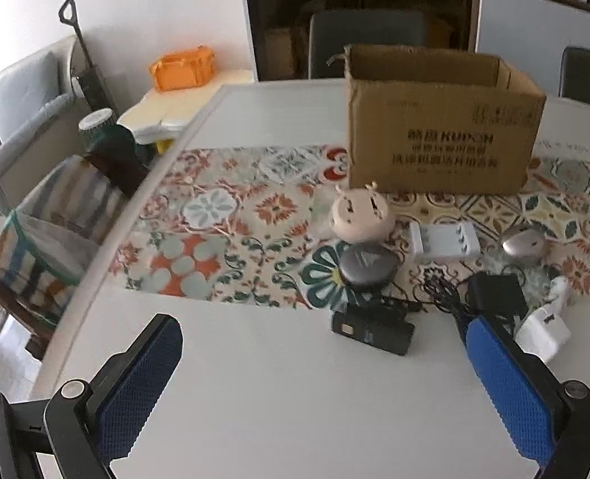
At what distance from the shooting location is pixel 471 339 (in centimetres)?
10.1

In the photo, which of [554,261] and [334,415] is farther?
[554,261]

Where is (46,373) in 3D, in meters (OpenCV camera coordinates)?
(-0.278, 0.151, 0.290)

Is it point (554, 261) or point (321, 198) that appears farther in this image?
point (321, 198)

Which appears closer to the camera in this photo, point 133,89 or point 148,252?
point 148,252

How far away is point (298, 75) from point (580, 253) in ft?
4.251

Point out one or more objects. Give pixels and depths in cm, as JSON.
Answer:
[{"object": "open cardboard box", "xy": [441, 135], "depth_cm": 34.8}, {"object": "white table", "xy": [272, 427], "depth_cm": 25.1}]

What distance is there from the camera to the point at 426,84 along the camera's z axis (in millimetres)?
308

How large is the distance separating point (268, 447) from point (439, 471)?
13.6cm

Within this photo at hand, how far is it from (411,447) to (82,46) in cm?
204.6

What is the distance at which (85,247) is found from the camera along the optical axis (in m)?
0.453

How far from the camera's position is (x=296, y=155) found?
513 millimetres

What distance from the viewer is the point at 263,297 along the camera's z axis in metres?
0.342

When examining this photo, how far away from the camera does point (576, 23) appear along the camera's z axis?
736 millimetres

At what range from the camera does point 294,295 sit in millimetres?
341

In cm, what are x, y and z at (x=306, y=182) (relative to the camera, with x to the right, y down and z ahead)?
(1.5, -7.7, 46.3)

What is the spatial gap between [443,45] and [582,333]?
126.2 cm

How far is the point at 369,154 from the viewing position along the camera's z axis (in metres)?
0.386
